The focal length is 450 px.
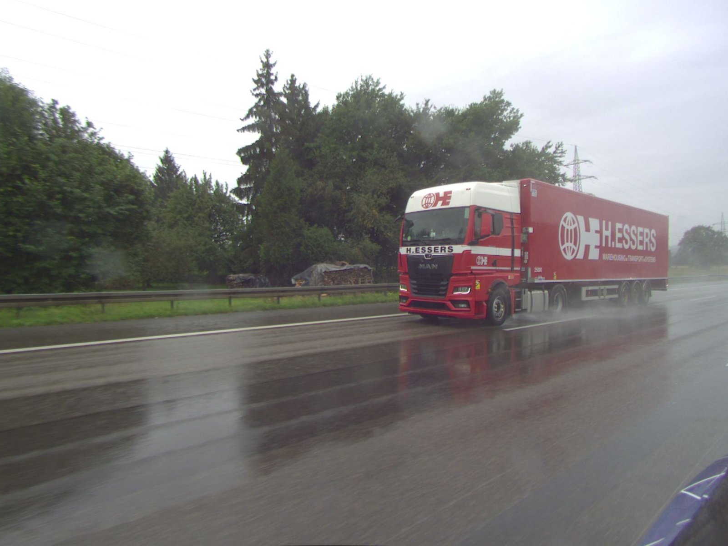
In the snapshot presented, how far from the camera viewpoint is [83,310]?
12250 millimetres

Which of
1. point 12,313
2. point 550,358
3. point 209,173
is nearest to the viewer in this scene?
point 12,313

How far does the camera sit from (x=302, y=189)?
36.1 meters

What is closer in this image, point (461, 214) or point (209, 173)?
point (461, 214)

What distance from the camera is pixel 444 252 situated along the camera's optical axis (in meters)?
12.1

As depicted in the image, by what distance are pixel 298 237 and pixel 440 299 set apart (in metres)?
19.6

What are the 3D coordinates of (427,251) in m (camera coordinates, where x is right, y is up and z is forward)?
(1.73, 0.56, 12.62)

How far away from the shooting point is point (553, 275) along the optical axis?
14205mm

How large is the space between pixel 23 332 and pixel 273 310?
711 centimetres

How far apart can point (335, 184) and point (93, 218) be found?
21143 millimetres

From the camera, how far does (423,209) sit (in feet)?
42.6

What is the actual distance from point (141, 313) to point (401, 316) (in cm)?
767

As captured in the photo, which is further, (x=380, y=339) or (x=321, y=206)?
(x=321, y=206)

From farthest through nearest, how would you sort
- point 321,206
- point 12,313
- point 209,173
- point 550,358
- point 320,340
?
1. point 209,173
2. point 321,206
3. point 550,358
4. point 12,313
5. point 320,340

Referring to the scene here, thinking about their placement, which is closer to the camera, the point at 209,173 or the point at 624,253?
the point at 624,253

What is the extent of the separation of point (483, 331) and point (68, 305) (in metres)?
11.4

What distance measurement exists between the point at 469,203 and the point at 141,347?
8.40 meters

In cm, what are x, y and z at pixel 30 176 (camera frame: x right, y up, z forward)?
(-1190, 332, 1533)

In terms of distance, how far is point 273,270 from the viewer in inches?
1474

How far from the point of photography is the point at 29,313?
11384 mm

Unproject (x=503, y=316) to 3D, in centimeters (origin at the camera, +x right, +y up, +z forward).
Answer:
(370, -112, 1238)

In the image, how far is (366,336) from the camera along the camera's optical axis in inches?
384

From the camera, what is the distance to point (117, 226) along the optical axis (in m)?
18.4
